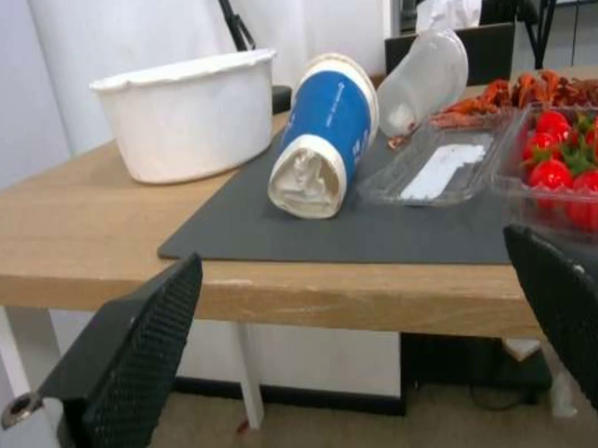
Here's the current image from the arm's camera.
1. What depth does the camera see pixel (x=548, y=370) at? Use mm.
1054 millimeters
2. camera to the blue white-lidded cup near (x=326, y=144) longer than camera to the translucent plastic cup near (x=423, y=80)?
no
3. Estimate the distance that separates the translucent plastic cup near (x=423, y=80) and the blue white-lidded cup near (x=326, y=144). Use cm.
24.3 centimeters
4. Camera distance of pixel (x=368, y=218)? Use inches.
11.4 inches
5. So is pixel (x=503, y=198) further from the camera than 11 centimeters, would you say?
yes
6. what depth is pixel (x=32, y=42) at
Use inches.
38.3 inches
